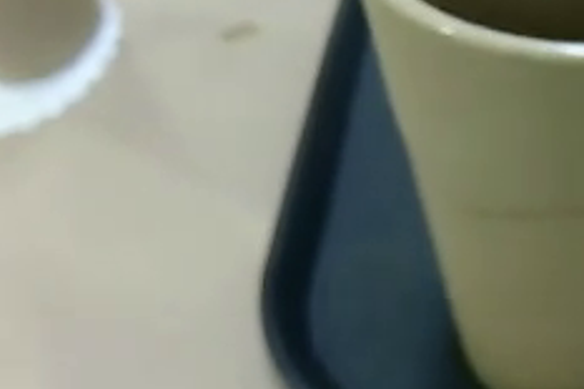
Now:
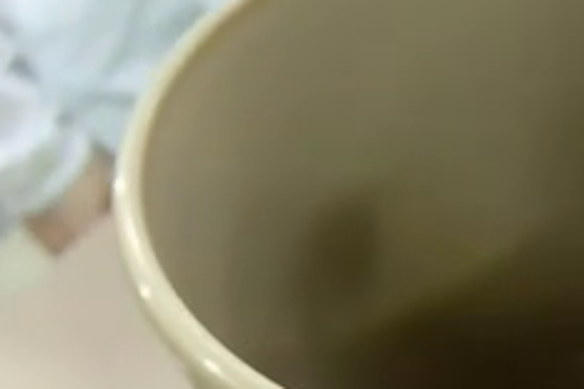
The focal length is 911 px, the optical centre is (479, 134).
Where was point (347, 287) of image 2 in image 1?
out of view
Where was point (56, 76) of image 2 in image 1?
out of view
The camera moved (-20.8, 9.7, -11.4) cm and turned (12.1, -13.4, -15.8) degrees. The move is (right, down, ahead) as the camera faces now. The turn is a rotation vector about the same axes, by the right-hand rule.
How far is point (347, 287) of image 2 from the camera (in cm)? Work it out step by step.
Match in image 1: out of view, so can't triangulate
Depth by eye ≈ 12.7 cm
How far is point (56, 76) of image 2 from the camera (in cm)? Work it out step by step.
Match in image 1: out of view, so can't triangulate
Depth by eye ≈ 58.8 cm
